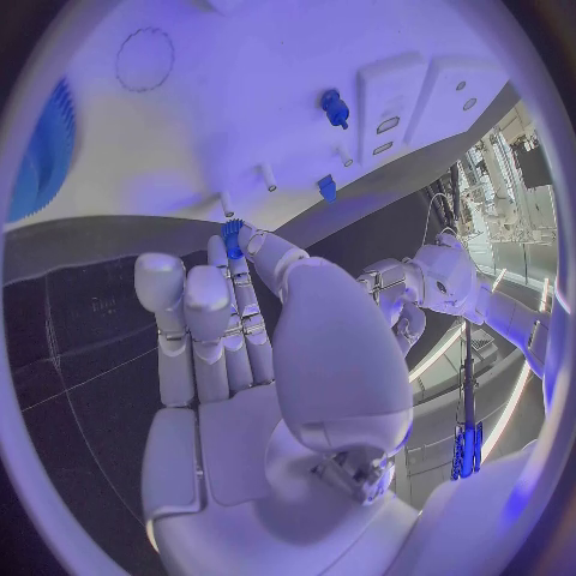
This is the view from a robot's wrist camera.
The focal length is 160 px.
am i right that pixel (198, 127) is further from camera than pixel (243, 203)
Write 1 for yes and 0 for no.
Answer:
0
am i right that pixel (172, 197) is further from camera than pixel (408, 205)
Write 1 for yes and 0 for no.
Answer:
0
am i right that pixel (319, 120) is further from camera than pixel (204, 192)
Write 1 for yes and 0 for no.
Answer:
0
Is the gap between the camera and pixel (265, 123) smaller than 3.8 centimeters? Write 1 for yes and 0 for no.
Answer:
0
